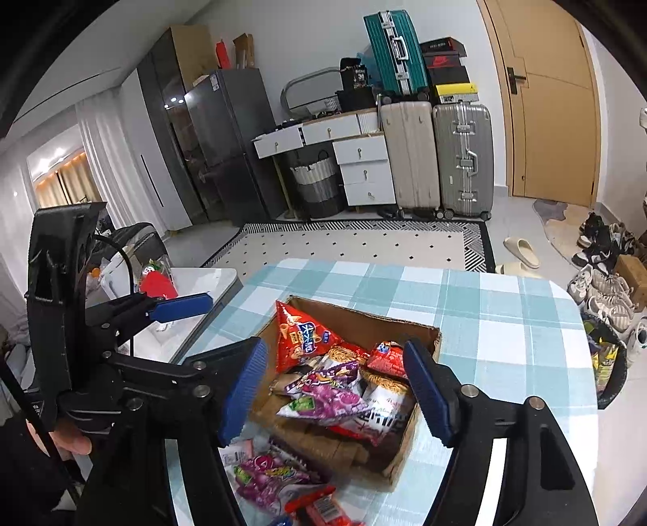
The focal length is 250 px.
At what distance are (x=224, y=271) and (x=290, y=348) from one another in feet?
2.199

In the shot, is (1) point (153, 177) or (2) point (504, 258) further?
(1) point (153, 177)

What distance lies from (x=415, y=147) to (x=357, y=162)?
40.0 centimetres

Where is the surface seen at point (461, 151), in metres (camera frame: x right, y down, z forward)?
(0.732, -0.743, 1.151)

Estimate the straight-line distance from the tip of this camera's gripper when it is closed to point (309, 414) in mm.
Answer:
118

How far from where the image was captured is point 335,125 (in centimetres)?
137.4

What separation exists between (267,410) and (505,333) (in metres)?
0.357

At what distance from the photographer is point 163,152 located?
2022 mm

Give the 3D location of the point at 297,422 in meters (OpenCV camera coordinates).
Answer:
(-0.046, 0.176, 0.270)

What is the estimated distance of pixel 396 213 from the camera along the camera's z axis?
1.631m

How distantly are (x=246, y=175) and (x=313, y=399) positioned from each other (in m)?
2.021

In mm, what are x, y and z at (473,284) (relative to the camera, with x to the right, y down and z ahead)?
(247, 7, 394)

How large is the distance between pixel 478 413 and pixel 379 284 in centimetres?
39.9

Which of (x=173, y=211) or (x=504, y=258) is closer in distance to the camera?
(x=504, y=258)

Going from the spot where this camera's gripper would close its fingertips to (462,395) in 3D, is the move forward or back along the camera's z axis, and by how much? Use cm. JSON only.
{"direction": "back", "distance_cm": 5.6}

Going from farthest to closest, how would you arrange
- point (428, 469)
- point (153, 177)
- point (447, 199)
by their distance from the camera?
point (153, 177), point (447, 199), point (428, 469)

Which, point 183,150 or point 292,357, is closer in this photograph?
point 292,357

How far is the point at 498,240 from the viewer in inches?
46.12

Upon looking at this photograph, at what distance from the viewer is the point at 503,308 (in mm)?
333

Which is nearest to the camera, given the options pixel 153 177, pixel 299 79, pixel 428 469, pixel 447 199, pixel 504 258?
pixel 428 469

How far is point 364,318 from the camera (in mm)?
270

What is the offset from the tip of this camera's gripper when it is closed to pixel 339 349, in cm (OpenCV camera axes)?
(0.5, 5.0, 17.2)

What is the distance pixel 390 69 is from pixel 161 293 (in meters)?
1.621

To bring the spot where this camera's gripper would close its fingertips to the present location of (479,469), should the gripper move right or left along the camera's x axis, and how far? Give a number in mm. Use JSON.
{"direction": "right", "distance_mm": 37}

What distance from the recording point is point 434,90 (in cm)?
108.0

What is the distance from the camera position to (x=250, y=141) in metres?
1.703

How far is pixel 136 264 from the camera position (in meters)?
0.969
